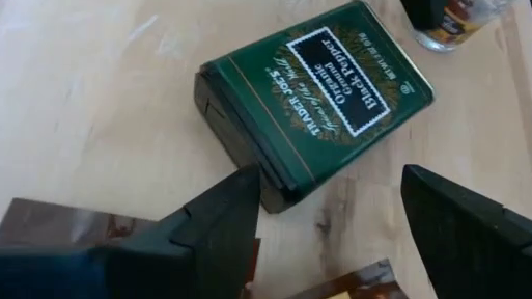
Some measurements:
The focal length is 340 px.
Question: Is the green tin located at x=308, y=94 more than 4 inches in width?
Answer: no

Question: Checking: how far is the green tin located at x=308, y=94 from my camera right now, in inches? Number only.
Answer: 4.8

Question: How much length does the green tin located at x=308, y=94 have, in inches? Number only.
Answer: 3.3

